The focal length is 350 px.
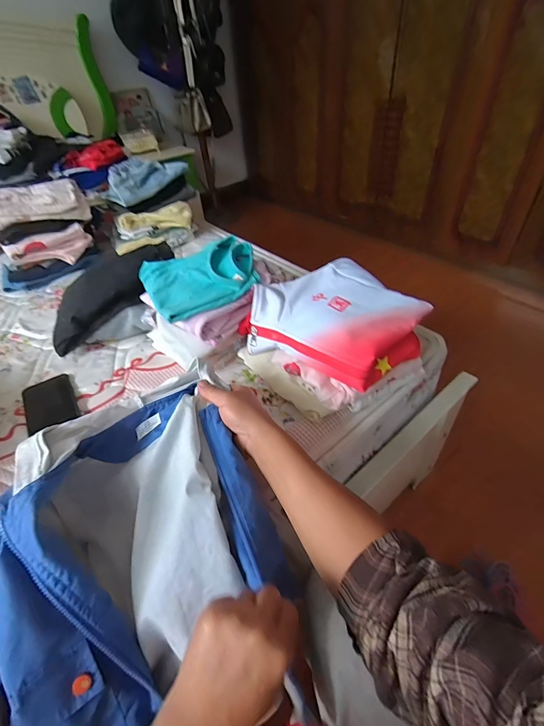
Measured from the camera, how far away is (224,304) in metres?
0.586

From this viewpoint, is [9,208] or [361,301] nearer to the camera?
[361,301]

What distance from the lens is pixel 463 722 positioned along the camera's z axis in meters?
0.233

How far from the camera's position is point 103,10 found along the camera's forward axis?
1635 mm

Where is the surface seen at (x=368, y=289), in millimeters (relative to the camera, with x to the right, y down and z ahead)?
(159, -121, 579)

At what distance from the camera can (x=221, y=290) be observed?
23.43 inches

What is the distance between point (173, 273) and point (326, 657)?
1.918 feet

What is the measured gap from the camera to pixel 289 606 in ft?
1.031

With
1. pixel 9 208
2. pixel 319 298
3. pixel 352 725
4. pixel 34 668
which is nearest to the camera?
pixel 34 668

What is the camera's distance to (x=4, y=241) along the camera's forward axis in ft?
2.745

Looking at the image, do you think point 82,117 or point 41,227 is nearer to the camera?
point 41,227

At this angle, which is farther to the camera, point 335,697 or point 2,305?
point 2,305

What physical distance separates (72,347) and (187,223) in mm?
521

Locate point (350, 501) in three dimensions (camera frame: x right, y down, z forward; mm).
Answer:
(86, 152, 387)

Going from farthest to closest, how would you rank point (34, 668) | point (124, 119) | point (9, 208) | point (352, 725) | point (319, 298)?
1. point (124, 119)
2. point (9, 208)
3. point (319, 298)
4. point (352, 725)
5. point (34, 668)

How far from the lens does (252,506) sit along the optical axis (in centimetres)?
40.0

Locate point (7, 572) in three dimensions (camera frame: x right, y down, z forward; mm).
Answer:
(-237, 188, 316)

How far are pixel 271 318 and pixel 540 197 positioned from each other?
7.245ft

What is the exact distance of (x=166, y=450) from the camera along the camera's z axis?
1.368ft

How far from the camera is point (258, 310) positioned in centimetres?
56.8

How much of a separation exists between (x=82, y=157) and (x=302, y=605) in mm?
1183

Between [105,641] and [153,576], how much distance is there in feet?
0.207

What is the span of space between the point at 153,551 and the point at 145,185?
0.926 metres
